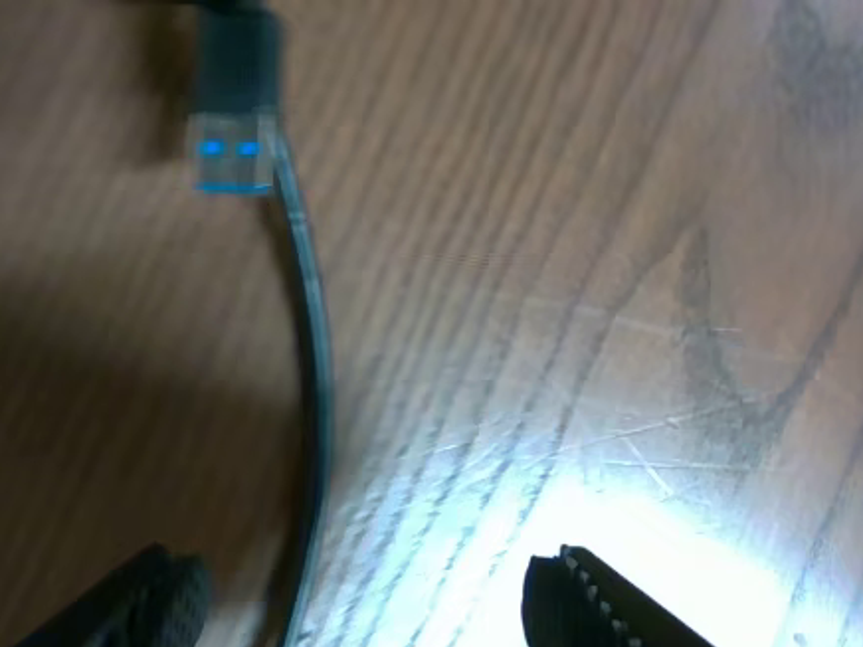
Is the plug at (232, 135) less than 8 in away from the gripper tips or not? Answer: yes
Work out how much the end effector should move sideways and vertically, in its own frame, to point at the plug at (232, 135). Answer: left 0.9 in; up 2.3 in
